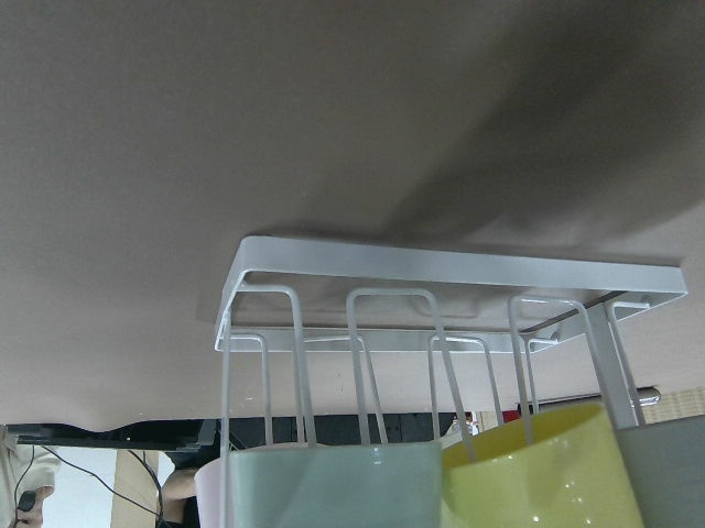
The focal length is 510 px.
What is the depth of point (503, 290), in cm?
28.0
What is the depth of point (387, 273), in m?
0.210
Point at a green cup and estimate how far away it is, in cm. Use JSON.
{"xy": [342, 488], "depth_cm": 15.0}
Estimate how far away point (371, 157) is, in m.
0.155
